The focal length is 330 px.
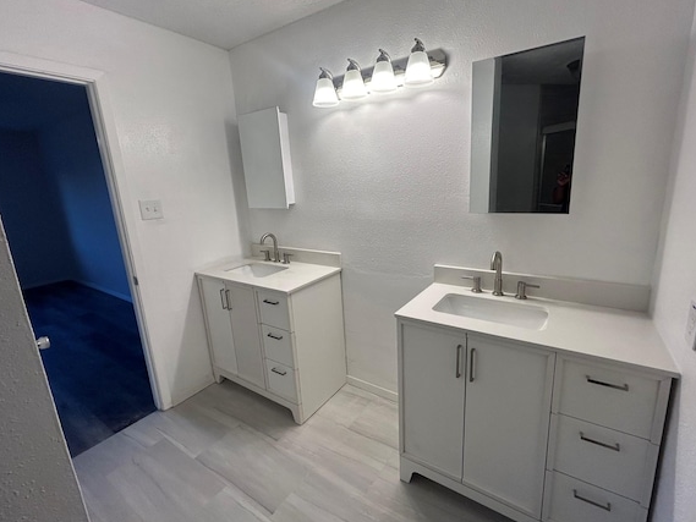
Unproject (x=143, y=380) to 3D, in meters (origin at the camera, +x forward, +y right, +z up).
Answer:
(2.54, -1.52, -0.89)

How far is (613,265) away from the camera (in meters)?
1.34

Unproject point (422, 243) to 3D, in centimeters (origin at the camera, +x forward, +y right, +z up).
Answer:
(182, 42, 10)

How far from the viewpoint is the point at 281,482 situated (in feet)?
5.44

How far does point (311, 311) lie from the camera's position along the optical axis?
2009mm

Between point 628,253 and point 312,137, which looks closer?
point 628,253

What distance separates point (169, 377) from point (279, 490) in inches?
44.0

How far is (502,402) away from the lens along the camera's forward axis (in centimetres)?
127

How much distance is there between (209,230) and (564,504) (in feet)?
8.03

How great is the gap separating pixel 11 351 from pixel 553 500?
65.8 inches

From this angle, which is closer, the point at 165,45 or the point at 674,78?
the point at 674,78

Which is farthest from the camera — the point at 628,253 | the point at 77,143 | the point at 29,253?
the point at 29,253

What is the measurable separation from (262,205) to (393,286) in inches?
43.6

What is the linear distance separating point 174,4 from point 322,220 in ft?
4.63

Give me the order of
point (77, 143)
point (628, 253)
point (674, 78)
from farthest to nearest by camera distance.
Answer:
point (77, 143), point (628, 253), point (674, 78)

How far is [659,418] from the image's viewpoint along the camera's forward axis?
1.01 metres

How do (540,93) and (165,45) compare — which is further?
(165,45)

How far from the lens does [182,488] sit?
167cm

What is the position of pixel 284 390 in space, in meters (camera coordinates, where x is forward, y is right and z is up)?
(2.04, -0.38, -0.79)

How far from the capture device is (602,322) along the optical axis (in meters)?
1.27

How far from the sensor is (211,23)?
196 centimetres

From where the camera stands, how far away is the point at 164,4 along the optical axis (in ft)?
5.73

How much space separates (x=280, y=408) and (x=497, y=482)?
133 cm
